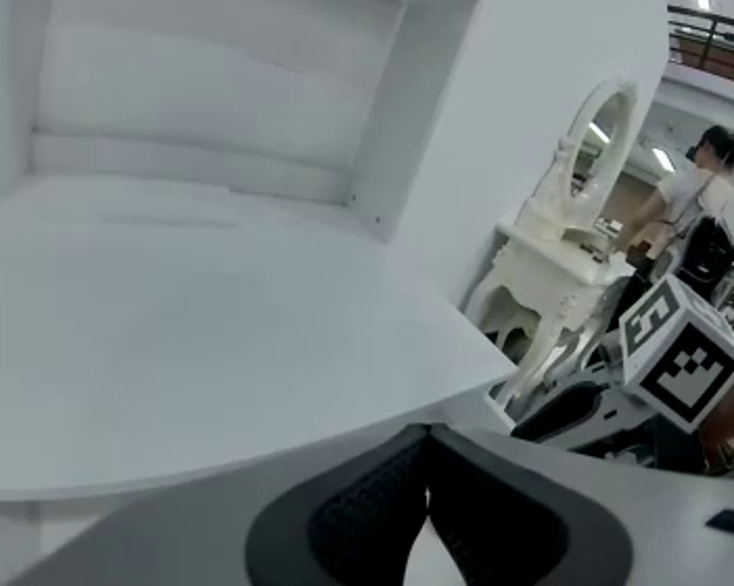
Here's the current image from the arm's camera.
Prompt: I want to know how far point (492, 208) is from the camera.
A: 1980 mm B: 1114 mm
Response: B

Prompt: If you measured from the camera, how much farther would point (274, 132) be than point (256, 388)?
A: 355 mm B: 505 mm C: 175 mm D: 249 mm
Response: A

Prompt: What's the camera's distance to point (398, 170)?
A: 613 mm B: 1328 mm
Response: A

Prompt: Compared with point (396, 93), is point (532, 197) closer to the camera?
A: No B: Yes
Response: A

